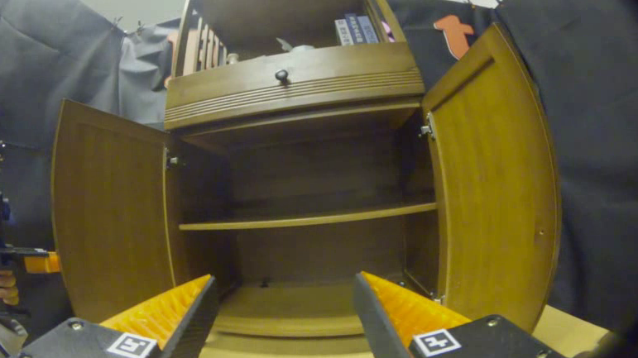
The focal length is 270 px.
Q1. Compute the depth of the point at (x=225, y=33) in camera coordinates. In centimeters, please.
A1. 78.3 cm

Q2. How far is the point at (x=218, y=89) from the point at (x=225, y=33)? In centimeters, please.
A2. 51.6 cm

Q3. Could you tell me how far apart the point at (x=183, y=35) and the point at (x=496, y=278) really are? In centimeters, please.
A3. 86.8 cm

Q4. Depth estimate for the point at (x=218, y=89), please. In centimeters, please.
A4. 47.8 cm

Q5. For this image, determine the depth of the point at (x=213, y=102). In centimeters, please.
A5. 47.6 cm

